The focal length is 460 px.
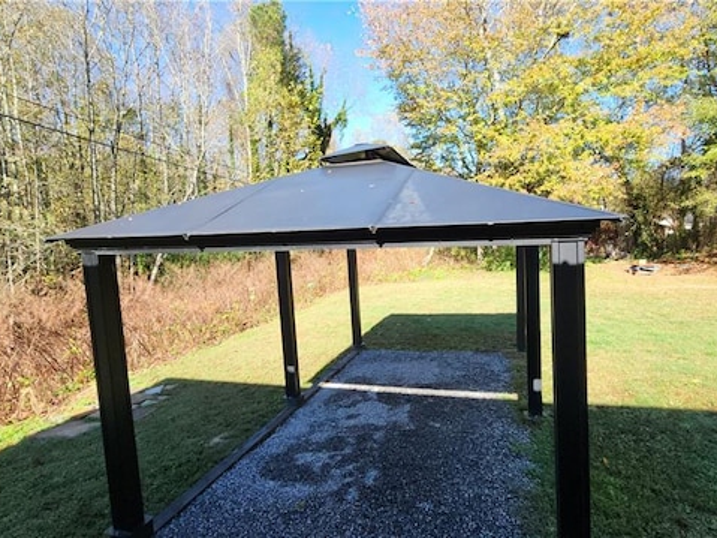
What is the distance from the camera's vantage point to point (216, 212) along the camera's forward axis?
2.70 meters

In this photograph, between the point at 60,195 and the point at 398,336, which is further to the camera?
the point at 60,195

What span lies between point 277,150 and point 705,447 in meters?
13.6

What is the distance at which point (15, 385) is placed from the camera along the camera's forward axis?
16.4ft

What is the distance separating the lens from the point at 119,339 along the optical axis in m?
2.66

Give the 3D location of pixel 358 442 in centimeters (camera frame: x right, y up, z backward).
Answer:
(0, -145, -384)

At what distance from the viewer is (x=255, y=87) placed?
47.7ft

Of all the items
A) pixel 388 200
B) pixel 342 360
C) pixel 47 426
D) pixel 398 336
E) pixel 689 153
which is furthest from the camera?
pixel 689 153

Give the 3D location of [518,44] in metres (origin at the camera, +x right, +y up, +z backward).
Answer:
(4.20, 5.88, -12.07)

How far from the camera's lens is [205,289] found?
9251 mm

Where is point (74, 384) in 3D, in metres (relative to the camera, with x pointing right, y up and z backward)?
(-3.42, -1.39, -5.56)

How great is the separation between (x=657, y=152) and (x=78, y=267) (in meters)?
13.7

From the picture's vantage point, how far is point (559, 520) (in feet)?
6.78

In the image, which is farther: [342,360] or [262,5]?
[262,5]

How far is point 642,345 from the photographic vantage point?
6042 millimetres

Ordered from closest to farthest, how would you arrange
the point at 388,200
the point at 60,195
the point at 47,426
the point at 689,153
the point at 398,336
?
1. the point at 388,200
2. the point at 47,426
3. the point at 398,336
4. the point at 60,195
5. the point at 689,153

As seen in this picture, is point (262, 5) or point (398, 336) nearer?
point (398, 336)

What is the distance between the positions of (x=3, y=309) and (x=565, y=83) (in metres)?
12.6

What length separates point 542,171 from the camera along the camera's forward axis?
11991mm

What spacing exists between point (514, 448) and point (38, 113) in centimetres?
1008

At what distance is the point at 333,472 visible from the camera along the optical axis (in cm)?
338

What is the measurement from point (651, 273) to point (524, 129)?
5022 millimetres

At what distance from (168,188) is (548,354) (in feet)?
34.8
